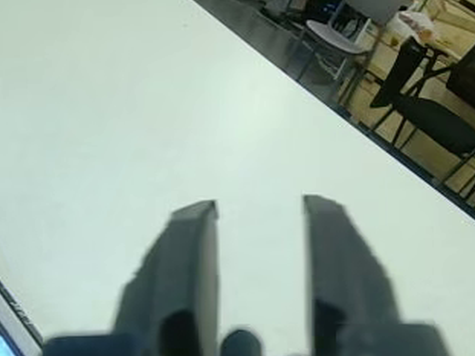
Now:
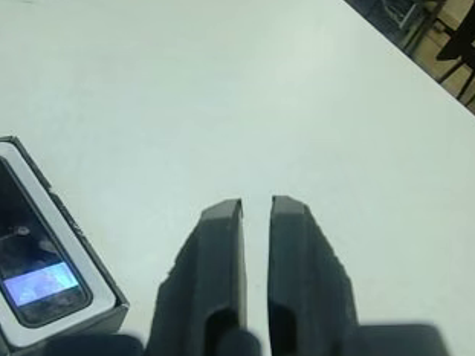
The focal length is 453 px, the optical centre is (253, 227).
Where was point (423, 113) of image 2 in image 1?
[353, 165]
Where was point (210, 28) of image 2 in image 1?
[147, 100]
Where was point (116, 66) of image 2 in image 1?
[56, 144]
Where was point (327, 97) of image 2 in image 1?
[262, 156]
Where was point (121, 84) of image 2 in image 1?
[61, 161]
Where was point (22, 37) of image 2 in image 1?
out of view
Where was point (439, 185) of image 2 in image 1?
[371, 231]
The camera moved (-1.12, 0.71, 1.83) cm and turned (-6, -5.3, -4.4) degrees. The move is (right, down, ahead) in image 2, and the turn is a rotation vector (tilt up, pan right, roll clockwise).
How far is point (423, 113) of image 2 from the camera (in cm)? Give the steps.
Match in image 1: (353, 165)
Lens distortion: small
With the camera's turn undone = (353, 165) rotated by (6, 5.3, 4.4) degrees = (407, 123)
Shift in x = 407 - 423 = -16 px
Pixels from centre = 407 - 253 = 154 px
Depth = (focal length * move right - pixels from centre * move ahead) / shift = (453 * (-1.12) - 154 * 1.83) / (-16) = (-507.36 - 281.82) / (-16) = -789.18 / (-16) = 49.3 cm
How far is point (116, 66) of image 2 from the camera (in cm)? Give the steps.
Match in image 1: (56, 144)
Lens distortion: small
With the camera's turn undone = (56, 144) rotated by (6, 5.3, 4.4) degrees = (108, 84)
Shift in y = 84 - 66 = 18 px
Pixels from centre = 84 - 227 = -143 px
Depth = (focal length * move down - pixels from centre * move ahead) / shift = (453 * 0.71 - (-143) * 1.83) / 18 = (321.63 - (-261.69)) / 18 = 583.32 / 18 = 32.4 cm
